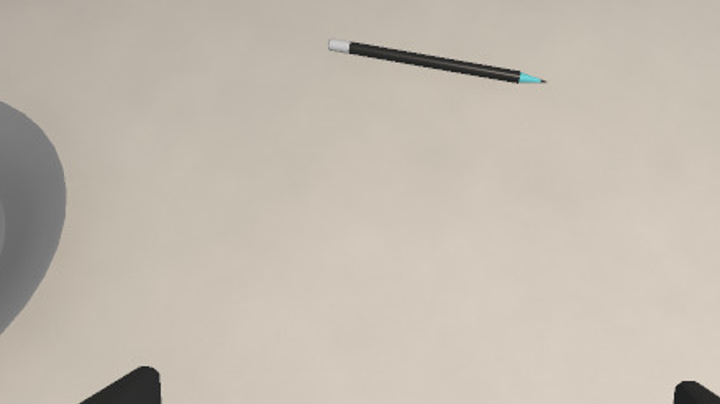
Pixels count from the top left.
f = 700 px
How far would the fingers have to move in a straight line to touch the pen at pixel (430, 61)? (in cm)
Around 29.2 cm.
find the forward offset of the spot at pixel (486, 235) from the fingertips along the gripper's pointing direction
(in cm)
Around 22.5 cm.
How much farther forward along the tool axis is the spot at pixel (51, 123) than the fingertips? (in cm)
Around 25.7 cm.
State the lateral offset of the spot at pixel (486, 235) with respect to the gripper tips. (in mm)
Right 34 mm.
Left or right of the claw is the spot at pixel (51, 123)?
Left.
